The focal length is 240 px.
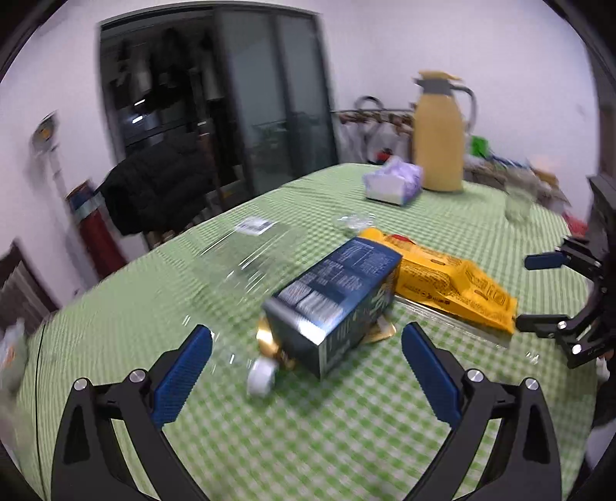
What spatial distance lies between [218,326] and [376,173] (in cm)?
41.4

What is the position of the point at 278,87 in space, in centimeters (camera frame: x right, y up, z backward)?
(-26.0, 167.3, -182.6)

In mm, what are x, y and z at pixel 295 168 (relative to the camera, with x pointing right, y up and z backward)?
(-109, 963, -2351)

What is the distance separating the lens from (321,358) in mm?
165

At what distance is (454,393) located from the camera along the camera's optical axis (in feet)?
0.192

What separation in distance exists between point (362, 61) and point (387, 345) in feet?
10.136

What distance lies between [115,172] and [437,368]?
1.044 metres

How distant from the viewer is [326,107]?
2.296 meters

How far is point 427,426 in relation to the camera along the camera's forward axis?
135 millimetres

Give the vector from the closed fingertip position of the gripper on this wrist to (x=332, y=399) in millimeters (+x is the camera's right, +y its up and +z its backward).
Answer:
(23, -81, -43)

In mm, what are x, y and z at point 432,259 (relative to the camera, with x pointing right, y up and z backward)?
(151, 2, -252)

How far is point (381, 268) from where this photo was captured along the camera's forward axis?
205 mm

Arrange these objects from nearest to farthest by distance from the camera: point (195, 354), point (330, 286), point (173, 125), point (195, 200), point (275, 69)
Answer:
point (195, 354), point (330, 286), point (195, 200), point (275, 69), point (173, 125)

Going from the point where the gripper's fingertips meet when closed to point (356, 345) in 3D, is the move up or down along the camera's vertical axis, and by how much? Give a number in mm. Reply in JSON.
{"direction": "down", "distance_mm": 46}

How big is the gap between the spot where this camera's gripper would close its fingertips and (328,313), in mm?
42

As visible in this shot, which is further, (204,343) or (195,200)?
(195,200)

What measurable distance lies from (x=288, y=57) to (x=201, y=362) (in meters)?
2.660

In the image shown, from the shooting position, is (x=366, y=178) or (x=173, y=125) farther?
(x=173, y=125)

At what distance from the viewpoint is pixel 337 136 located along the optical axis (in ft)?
8.174

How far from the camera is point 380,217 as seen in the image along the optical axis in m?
0.428

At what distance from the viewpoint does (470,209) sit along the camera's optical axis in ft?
1.355

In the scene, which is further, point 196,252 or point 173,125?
point 173,125

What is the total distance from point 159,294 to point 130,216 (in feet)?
2.106

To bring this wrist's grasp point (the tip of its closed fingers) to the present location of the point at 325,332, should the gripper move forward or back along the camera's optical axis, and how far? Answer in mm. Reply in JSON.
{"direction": "forward", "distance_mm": 29}

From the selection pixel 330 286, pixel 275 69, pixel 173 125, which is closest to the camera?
pixel 330 286

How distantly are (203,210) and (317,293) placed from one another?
37.48 inches

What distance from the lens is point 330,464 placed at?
12.7cm
